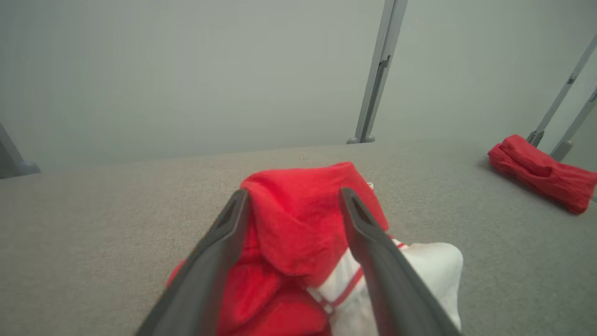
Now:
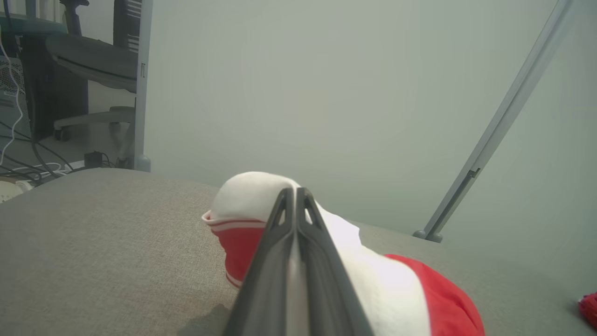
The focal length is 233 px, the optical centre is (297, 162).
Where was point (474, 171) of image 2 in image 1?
[385, 60]
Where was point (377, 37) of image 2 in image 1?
out of view
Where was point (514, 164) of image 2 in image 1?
[421, 41]
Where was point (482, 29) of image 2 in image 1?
out of view
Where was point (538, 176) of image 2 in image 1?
[448, 47]
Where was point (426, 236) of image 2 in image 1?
[359, 140]
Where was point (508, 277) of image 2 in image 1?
[416, 152]
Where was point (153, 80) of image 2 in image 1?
out of view
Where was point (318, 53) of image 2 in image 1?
out of view
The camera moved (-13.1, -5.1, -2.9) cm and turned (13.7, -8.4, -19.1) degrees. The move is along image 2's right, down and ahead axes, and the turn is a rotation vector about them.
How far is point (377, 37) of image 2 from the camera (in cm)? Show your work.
Same point in image 1: out of view, so can't triangulate
Depth ≈ 57.2 cm
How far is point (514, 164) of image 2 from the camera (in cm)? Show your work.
Same point in image 1: (421, 41)
Lens distortion: too large to triangulate
Depth ≈ 70.7 cm
